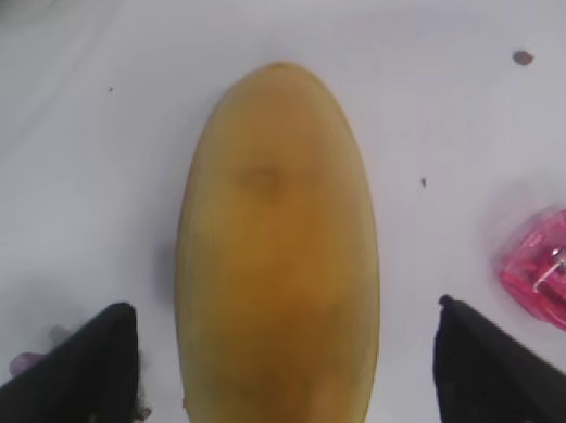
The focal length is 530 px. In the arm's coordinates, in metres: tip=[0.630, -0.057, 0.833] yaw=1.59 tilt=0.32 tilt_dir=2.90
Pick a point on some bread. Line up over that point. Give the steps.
Bread: pixel (277, 271)
Going straight down, the gripper lands at: (284, 328)
Offset right in the picture ≈ -0.002 m
Offset up in the picture ≈ 0.013 m
Picture right, in the arm's axes = (cos(yaw), sin(yaw)) = (cos(1.59), sin(1.59)) = (-0.019, 1.000)
Picture up, in the arm's axes = (-sin(yaw), cos(yaw)) = (-1.000, -0.019)
Move = offset right * picture right + offset up * picture up = -0.002 * (-0.019, 1.000) + 0.013 * (-1.000, -0.019) = (-0.013, -0.002) m
Goal = tip + move = (0.630, -0.057) + (-0.013, -0.002) = (0.617, -0.059) m
Distance to move = sqrt((-0.013)^2 + (-0.002)^2) = 0.013 m
Already lined up (within 0.02 m)? 0.013 < 0.02, so yes
